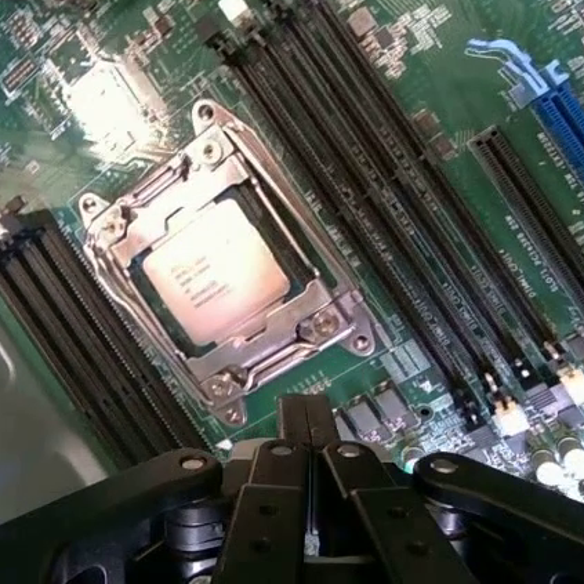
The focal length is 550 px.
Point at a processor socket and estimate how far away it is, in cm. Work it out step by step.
Pixel: (218, 258)
Edge pixels: (147, 336), (308, 208)
Size in the image = sqrt((308 - 147)^2 + (336 - 208)^2) = 206 px
Physical size ≈ 7.6 cm
Distance from the camera = focal length * physical size / size in the image = 550 * 7.6 / 206 = 20.3 cm
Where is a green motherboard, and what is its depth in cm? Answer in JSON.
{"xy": [91, 79], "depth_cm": 19.3}
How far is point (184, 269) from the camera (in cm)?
18.9
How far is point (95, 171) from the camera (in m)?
0.20
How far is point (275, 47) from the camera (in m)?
0.17
